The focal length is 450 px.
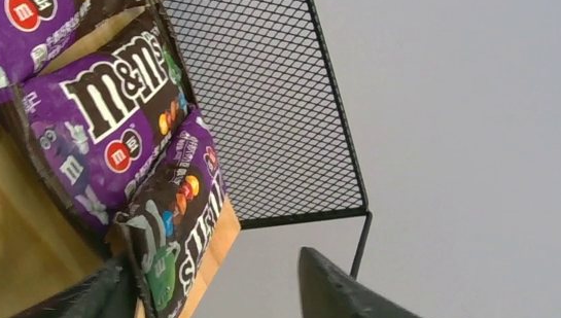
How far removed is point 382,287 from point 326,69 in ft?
0.680

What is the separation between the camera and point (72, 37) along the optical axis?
0.523 ft

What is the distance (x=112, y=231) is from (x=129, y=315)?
0.110ft

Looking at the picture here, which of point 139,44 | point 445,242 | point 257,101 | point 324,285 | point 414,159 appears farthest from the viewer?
point 414,159

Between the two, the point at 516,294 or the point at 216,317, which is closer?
the point at 516,294

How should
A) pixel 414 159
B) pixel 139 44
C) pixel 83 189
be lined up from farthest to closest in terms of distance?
pixel 414 159
pixel 139 44
pixel 83 189

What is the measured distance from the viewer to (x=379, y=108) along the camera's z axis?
1.335ft

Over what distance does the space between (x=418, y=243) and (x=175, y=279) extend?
0.246 metres

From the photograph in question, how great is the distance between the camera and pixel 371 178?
1.276 feet

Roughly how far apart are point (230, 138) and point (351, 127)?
187mm

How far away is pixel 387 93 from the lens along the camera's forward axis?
1.341ft

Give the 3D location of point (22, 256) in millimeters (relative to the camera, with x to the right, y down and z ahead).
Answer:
(-86, 32, 137)

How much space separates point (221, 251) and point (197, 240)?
2.74 inches

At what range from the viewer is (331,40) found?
450mm

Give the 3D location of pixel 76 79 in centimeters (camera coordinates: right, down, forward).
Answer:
(-6.9, -2.7, 14.6)

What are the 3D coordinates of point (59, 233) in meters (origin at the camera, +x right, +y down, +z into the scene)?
(-0.081, 0.027, 0.152)

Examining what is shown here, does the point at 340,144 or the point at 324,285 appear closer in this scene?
the point at 324,285

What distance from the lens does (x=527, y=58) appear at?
1.211 feet

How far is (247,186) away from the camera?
26.3cm

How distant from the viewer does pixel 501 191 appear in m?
0.344

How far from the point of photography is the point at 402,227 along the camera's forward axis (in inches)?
14.35

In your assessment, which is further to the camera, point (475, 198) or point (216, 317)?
point (216, 317)

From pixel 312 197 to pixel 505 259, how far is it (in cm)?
16.7
